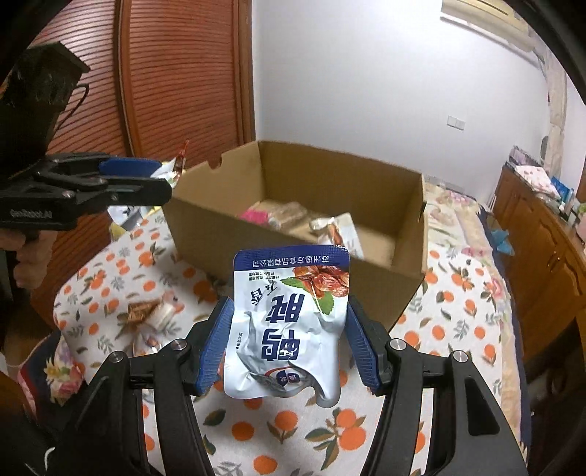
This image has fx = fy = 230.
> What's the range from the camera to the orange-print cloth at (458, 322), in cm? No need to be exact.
23 centimetres
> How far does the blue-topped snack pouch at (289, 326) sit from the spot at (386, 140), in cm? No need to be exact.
210 centimetres
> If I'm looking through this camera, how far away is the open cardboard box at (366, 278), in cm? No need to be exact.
16 centimetres
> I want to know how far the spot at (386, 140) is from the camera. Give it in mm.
1742 millimetres
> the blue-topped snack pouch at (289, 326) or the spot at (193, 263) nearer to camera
The blue-topped snack pouch at (289, 326)
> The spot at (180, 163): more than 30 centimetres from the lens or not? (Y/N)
N
